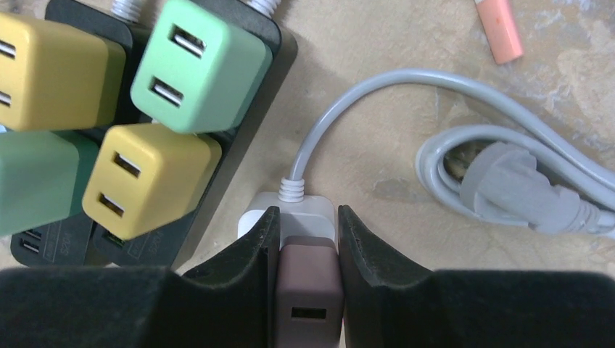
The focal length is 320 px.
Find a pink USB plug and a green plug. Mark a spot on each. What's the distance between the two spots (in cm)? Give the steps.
Pink USB plug: at (498, 25), depth ≈ 14.3 cm
Green plug: at (206, 61), depth ≈ 9.9 cm
Gap across the image ≈ 12.3 cm
Depth gap = 14.3 - 9.9 = 4.4 cm
Distance = sqrt(gap across the image^2 + depth gap^2) = sqrt(12.3^2 + 4.4^2) = 13.1 cm
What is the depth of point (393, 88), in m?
0.164
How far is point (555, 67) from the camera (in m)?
0.151
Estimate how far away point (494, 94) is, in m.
0.150
